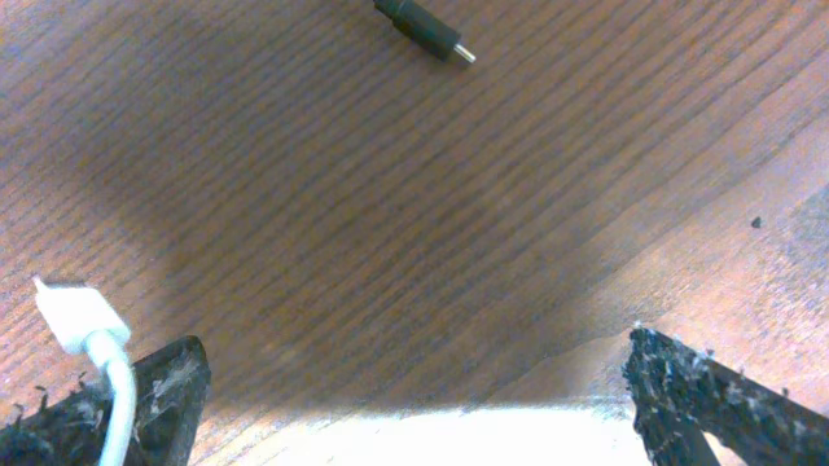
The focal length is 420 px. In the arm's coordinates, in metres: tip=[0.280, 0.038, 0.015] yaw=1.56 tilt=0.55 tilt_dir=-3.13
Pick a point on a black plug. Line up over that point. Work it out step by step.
Black plug: pixel (416, 21)
Spot straight below the gripper: (411, 363)
Error right in the image ≈ 0.002 m
Error up in the image ≈ 0.096 m
Image right, in the arm's axes = (cos(yaw), sin(yaw)) = (cos(1.56), sin(1.56)) = (0.011, 1.000)
Image up, in the arm's axes = (-sin(yaw), cos(yaw)) = (-1.000, 0.011)
Move = error right · image right + error up · image up = 0.002 · (0.011, 1.000) + 0.096 · (-1.000, 0.011) = (-0.096, 0.003) m
New position = tip + move = (0.280, 0.038) + (-0.096, 0.003) = (0.184, 0.041) m
Distance to move = √((-0.096)² + 0.003²) = 0.096 m
Lined up to begin with (within 0.02 m)? 0.096 ≥ 0.02, so no
